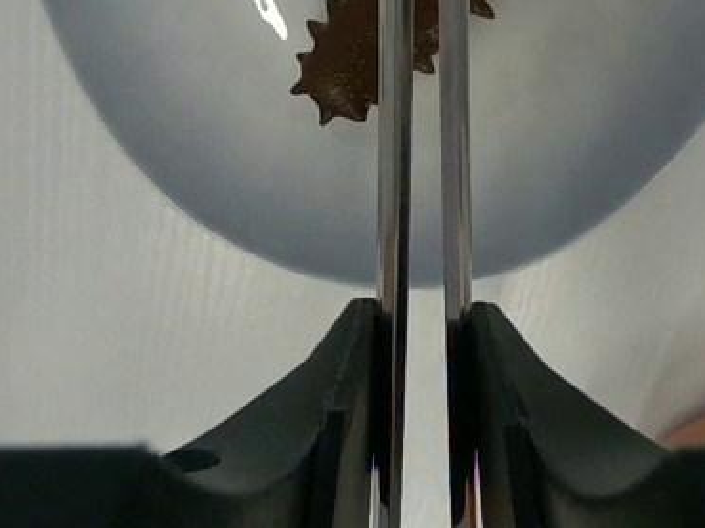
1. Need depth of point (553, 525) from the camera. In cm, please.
around 6.4 centimetres
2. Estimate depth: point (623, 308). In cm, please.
around 22.4 centimetres
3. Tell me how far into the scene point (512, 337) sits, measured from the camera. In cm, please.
around 12.0 centimetres
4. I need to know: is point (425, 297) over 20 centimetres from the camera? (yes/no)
yes
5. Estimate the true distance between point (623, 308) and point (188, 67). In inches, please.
around 5.7 inches
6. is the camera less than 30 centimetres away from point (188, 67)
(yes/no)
yes
